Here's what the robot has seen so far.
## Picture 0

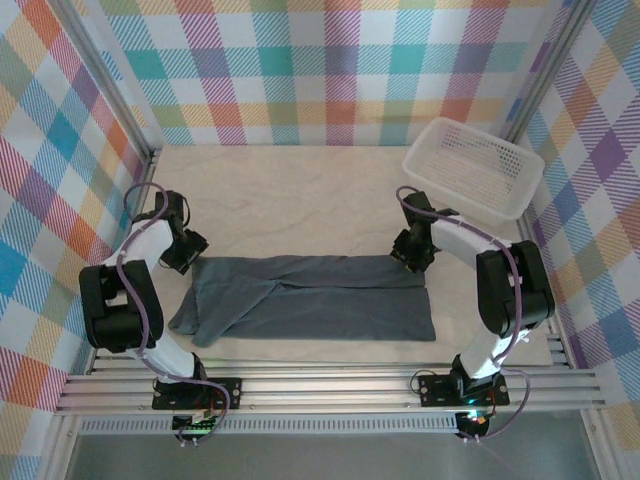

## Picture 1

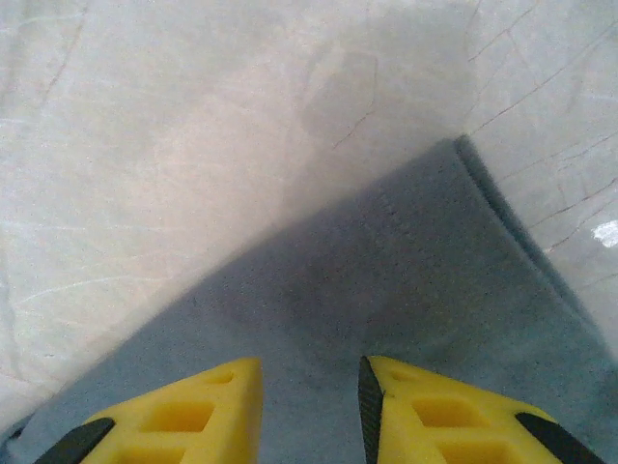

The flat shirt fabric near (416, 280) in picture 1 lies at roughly ten centimetres from the camera.
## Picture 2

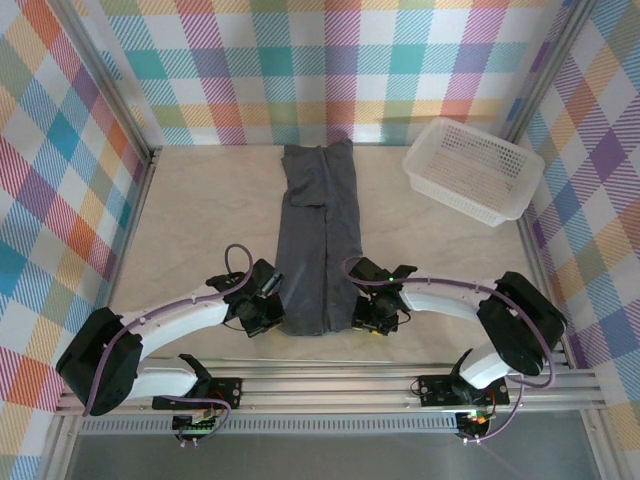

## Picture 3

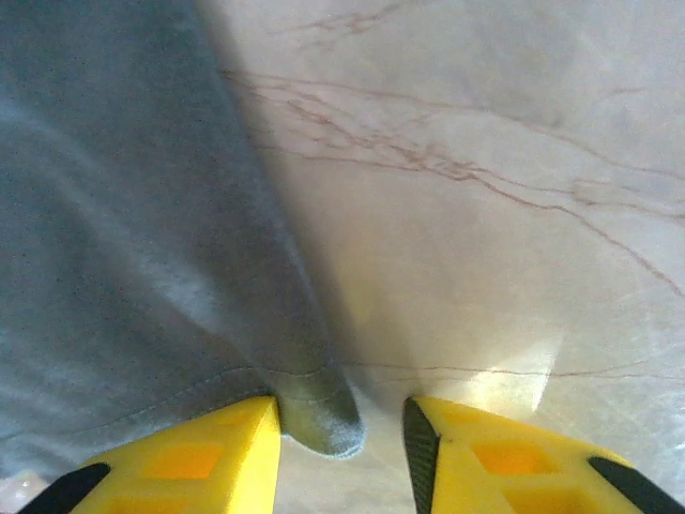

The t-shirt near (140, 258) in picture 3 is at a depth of eight centimetres.
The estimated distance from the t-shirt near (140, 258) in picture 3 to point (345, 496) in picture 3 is eight centimetres.
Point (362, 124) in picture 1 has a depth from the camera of nine centimetres.
